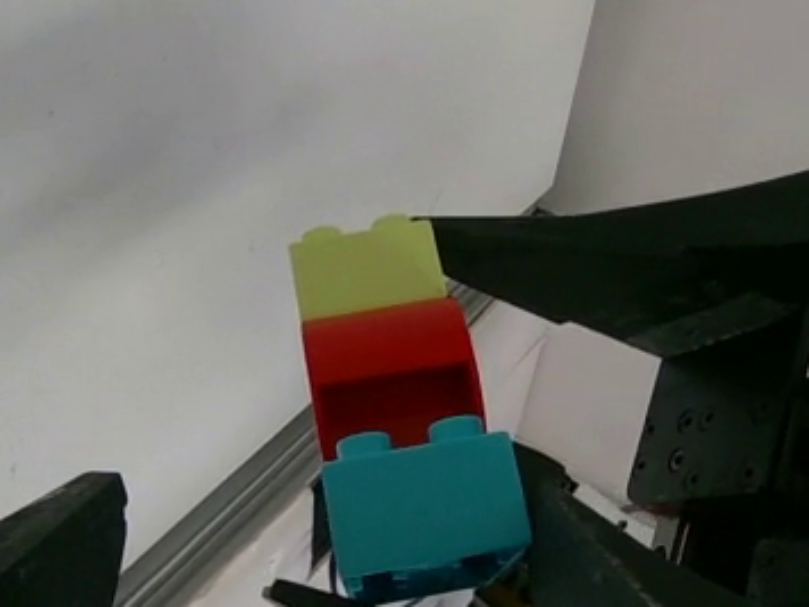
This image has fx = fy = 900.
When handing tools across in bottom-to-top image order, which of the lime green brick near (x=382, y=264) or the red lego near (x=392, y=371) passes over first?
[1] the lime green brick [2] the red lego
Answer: [2]
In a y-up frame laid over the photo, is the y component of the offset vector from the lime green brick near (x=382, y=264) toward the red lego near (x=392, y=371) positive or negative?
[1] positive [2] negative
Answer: [2]
